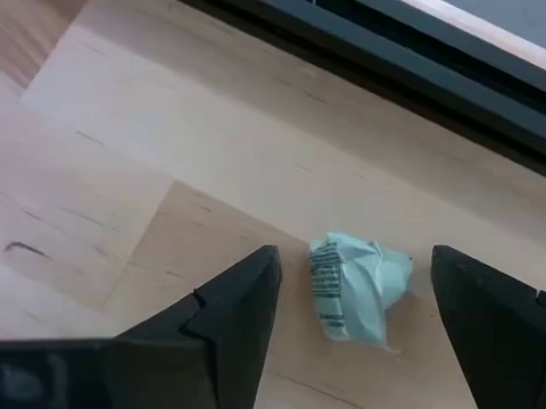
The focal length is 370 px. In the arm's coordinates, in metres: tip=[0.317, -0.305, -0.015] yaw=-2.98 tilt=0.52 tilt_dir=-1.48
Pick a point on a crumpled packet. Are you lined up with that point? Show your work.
Crumpled packet: pixel (357, 292)
Where the gripper would land: (362, 265)
Offset right in the image ≈ -0.005 m
Offset up in the image ≈ -0.005 m
Image right, in the arm's axes = (cos(yaw), sin(yaw)) = (cos(-2.98), sin(-2.98)) = (-0.987, -0.161)
Image up, in the arm's axes = (-sin(yaw), cos(yaw)) = (0.161, -0.987)
Move = offset right × image right + offset up × image up = -0.005 × (-0.987, -0.161) + (-0.005) × (0.161, -0.987) = (0.004, 0.006) m
Goal = tip + move = (0.317, -0.305) + (0.004, 0.006) = (0.321, -0.299) m
Length of the move = √(0.004² + 0.006²) = 0.007 m
Lined up (within 0.02 m)? 0.007 < 0.02, so yes
